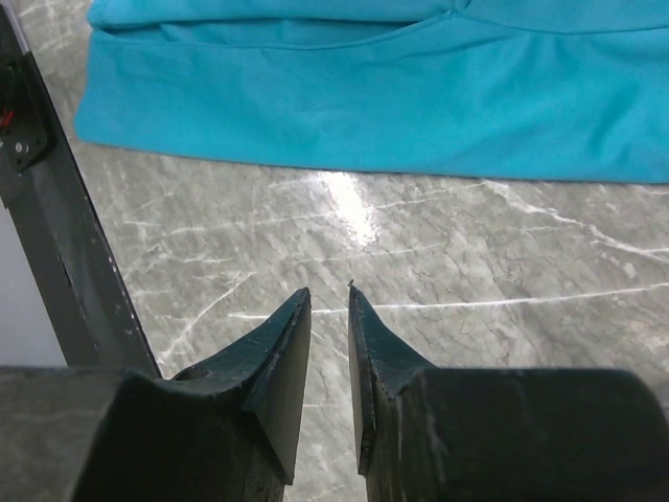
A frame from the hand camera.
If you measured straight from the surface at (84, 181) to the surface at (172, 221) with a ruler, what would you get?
The direct distance between the surface at (84, 181) and the surface at (172, 221) works out to 13.4 centimeters.
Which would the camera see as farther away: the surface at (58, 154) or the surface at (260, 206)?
Comparing the surface at (58, 154) with the surface at (260, 206), the object at greater depth is the surface at (58, 154).
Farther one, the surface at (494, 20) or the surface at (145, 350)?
Between the surface at (145, 350) and the surface at (494, 20), the one that lies farther from the camera is the surface at (145, 350).
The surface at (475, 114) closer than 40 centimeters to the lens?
Yes.
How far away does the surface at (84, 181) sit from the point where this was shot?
The camera depth at the surface at (84, 181) is 43.3 centimeters.
